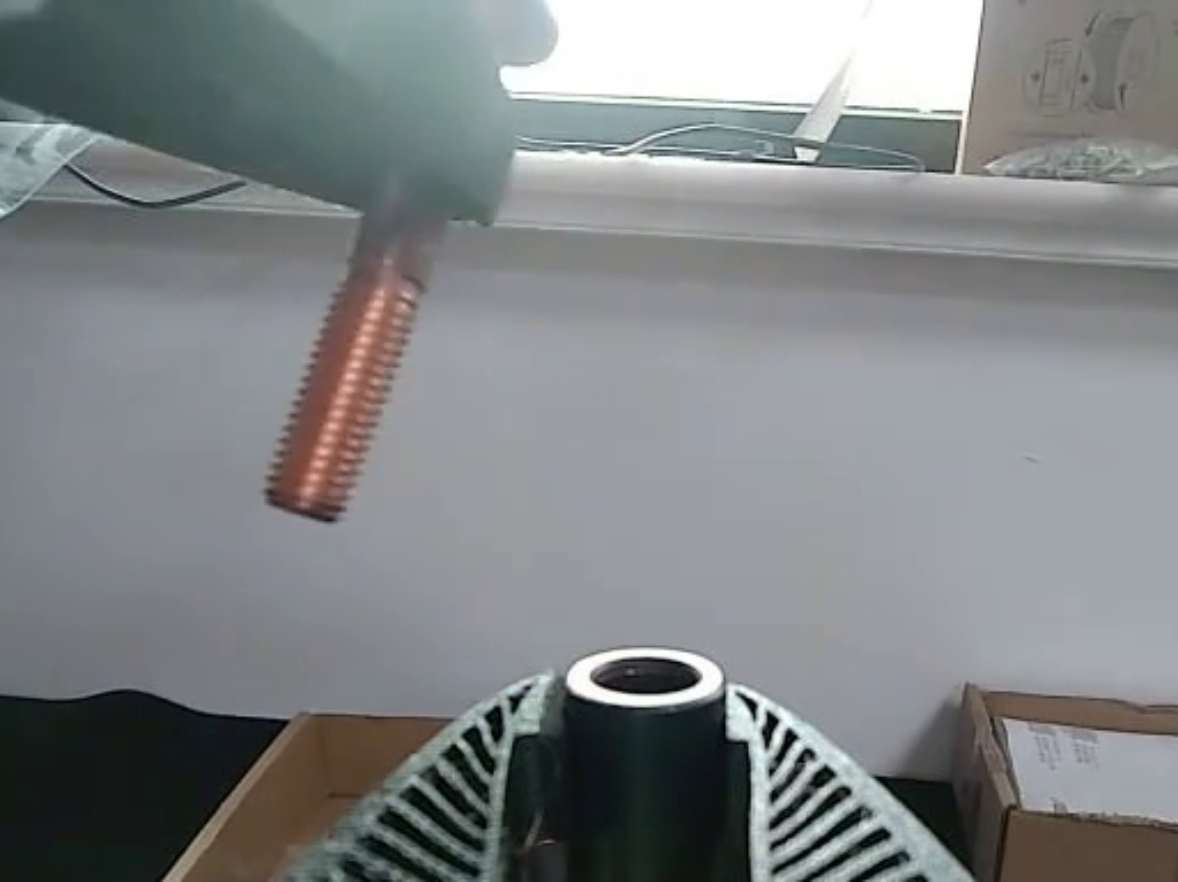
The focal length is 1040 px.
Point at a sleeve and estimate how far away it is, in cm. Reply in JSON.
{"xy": [641, 830], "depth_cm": 12.0}
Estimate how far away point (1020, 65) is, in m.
0.431
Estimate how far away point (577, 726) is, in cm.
11.9
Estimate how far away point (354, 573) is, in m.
0.496
